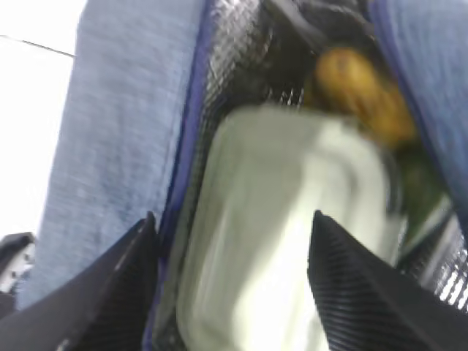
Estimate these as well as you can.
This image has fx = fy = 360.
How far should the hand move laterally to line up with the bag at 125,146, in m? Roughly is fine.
left: 0.04 m
